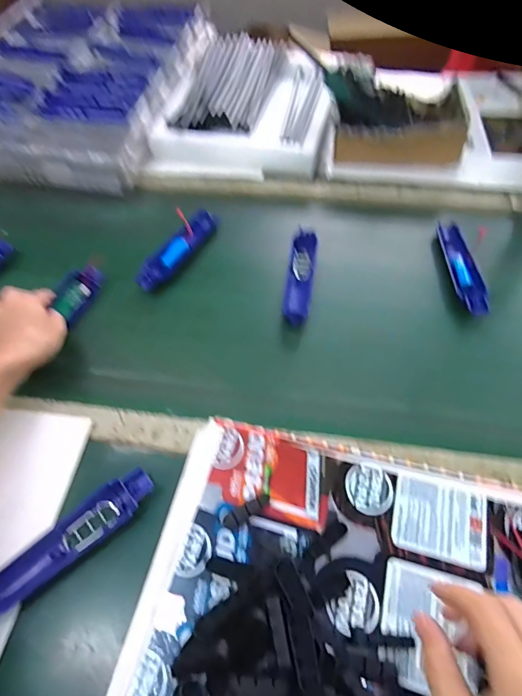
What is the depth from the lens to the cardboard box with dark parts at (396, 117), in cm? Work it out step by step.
Edge pixels: (338, 122), (467, 122)
Actual span across the line of sight ≈ 21.7 cm
Apparent span = 467 - 338 = 129 px
Focal length ≈ 420 px
Distance = focal length * actual span / apparent span = 420 * 21.7 / 129 = 70.7 cm
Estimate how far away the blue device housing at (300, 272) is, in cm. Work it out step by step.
Edge pixels: (307, 229), (292, 328)
Actual span across the line of sight ≈ 13.6 cm
Apparent span = sqrt((307 - 292)^2 + (328 - 229)^2) = 100 px
Distance = focal length * actual span / apparent span = 420 * 13.6 / 100 = 57.1 cm
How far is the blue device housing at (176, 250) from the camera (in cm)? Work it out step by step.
Edge pixels: (203, 209), (150, 293)
Actual span across the line of sight ≈ 14.2 cm
Apparent span = sqrt((203 - 150)^2 + (293 - 209)^2) = 99 px
Distance = focal length * actual span / apparent span = 420 * 14.2 / 99 = 60.2 cm
